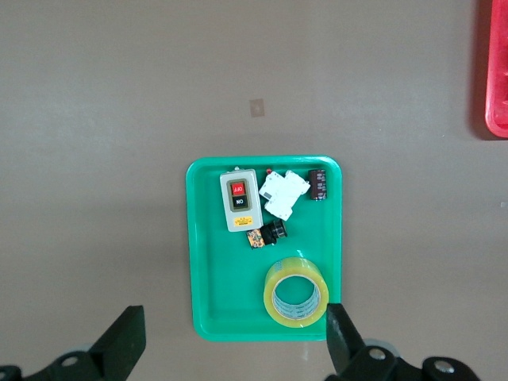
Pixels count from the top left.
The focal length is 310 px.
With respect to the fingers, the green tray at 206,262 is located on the left.
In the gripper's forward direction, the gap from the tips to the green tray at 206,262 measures 39.5cm.
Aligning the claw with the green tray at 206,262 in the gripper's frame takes 8.2cm to the left and 9.9cm down.
